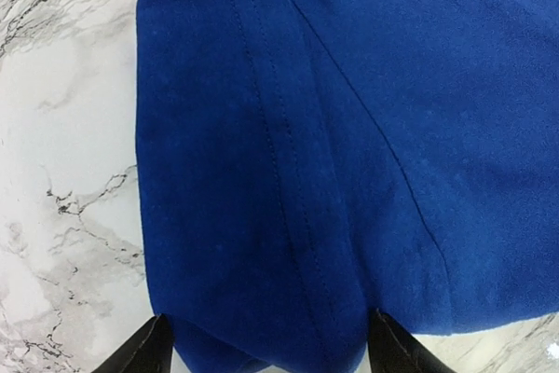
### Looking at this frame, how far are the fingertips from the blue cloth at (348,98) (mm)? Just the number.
81

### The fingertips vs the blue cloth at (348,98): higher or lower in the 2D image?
lower

